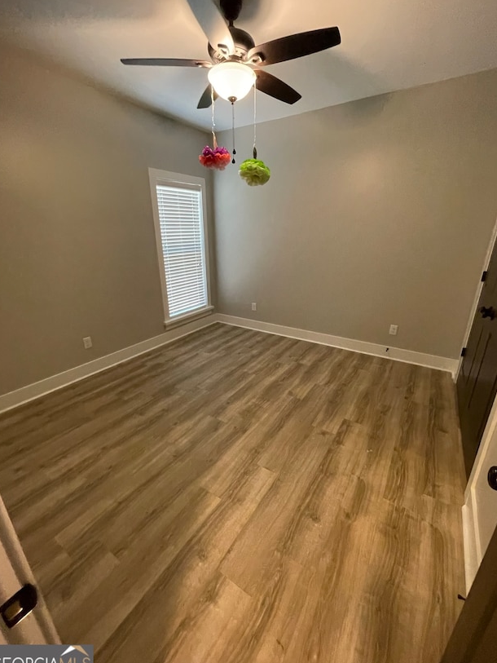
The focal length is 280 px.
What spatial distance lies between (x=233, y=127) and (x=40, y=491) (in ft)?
12.4

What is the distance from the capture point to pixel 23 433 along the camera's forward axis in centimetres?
208

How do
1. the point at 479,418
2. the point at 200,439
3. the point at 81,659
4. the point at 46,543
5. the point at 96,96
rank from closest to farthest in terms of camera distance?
the point at 81,659 → the point at 46,543 → the point at 479,418 → the point at 200,439 → the point at 96,96

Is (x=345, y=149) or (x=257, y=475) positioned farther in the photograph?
(x=345, y=149)

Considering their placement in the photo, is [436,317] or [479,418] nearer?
[479,418]

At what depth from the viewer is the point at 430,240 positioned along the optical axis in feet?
8.92

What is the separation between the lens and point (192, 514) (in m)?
1.49

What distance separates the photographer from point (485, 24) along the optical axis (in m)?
1.67

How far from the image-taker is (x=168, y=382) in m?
2.77

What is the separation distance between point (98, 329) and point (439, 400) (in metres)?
3.34

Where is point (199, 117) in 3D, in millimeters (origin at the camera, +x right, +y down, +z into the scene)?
(-550, -2394, 3112)

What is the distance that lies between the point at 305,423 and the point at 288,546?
3.01 ft

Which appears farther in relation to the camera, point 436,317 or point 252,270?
point 252,270

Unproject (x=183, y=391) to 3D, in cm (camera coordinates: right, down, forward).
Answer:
(-60, 57, 260)

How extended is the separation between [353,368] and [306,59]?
105 inches

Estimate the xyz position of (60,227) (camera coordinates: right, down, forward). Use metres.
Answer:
(-1.66, -0.91, 2.46)

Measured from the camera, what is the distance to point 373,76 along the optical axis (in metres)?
2.29

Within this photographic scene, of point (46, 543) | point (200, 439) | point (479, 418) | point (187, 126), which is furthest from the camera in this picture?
point (187, 126)

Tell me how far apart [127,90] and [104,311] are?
6.75 feet

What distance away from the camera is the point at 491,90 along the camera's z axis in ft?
7.29

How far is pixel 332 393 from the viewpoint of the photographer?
2.54 metres

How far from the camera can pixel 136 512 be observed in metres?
1.51

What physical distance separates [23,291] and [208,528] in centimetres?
232
